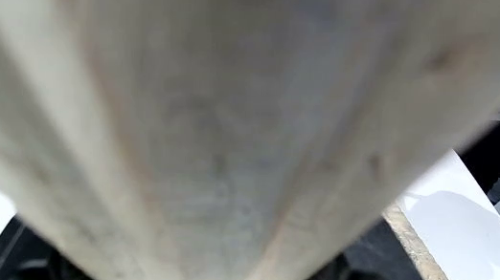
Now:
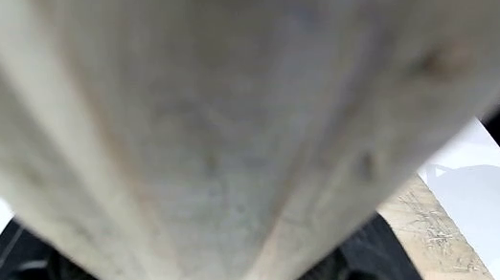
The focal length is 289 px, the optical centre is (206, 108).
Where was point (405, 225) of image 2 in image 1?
hidden
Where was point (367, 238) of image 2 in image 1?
on the gripper
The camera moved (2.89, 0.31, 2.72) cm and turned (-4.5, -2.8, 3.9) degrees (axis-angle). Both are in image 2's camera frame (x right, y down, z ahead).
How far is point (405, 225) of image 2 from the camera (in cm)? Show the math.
Match in image 1: hidden, so can't triangulate
Estimated depth ~ 23.2 cm
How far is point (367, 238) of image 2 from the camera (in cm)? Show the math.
Match in image 1: it moves with the camera, so can't triangulate
Estimated depth ~ 5.2 cm
